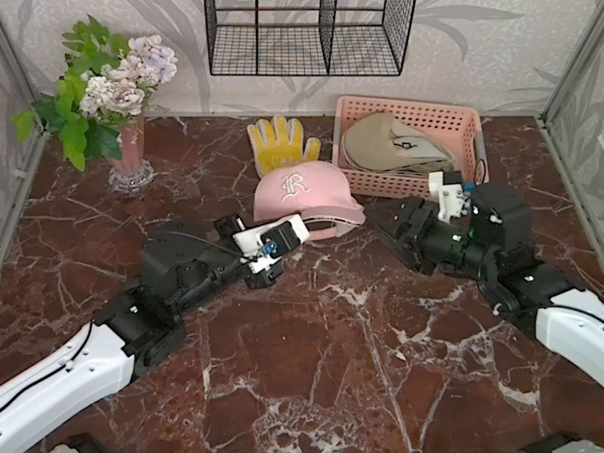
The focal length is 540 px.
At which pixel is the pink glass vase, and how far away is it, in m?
(131, 174), 1.086 m
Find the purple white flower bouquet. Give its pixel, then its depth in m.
(108, 80), 0.852 m
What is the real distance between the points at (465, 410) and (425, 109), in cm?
58.9
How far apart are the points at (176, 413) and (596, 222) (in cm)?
89.9
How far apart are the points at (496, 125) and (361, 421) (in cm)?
73.1
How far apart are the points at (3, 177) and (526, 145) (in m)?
1.138
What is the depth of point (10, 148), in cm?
117.4
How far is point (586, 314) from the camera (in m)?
0.551
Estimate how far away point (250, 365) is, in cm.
87.8
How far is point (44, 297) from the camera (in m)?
0.953
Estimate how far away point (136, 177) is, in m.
1.092
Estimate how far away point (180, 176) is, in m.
1.127
